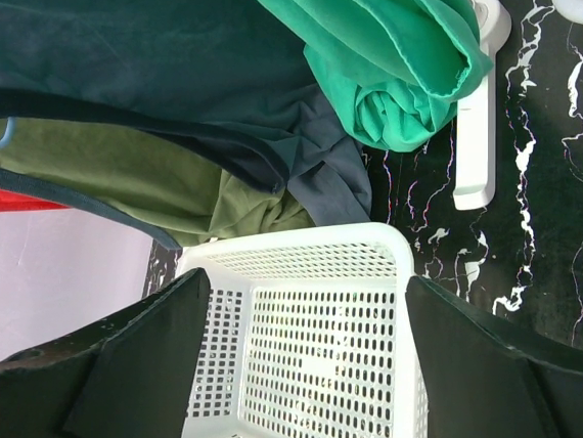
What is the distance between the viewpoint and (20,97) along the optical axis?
25.0 centimetres

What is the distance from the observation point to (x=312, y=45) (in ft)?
0.983

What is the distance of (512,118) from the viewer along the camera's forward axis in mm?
358

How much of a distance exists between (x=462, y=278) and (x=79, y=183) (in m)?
0.348

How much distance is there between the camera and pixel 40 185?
0.321 m

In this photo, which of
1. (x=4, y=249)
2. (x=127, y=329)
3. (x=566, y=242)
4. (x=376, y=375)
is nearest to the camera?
(x=127, y=329)

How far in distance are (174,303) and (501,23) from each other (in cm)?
39.9

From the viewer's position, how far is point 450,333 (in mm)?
100

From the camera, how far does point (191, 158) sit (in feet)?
1.415

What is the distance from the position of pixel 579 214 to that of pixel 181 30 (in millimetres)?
358

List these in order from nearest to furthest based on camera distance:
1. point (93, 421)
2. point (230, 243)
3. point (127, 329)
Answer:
point (93, 421)
point (127, 329)
point (230, 243)

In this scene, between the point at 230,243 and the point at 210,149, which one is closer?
the point at 210,149

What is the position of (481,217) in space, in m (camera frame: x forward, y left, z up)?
(0.358, -0.174, 0.001)

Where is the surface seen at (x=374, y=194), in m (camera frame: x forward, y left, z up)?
(0.454, -0.095, 0.027)

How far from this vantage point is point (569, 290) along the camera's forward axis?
0.295 metres

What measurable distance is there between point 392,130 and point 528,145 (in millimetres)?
128

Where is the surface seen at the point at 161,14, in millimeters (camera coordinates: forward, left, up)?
(335, 107, 167)

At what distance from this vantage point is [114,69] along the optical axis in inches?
11.65

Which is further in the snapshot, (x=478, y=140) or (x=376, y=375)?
(x=376, y=375)

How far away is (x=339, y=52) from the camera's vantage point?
0.306m

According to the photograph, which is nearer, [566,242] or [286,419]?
[566,242]

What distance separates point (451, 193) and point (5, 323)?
792 mm

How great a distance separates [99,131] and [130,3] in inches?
4.74
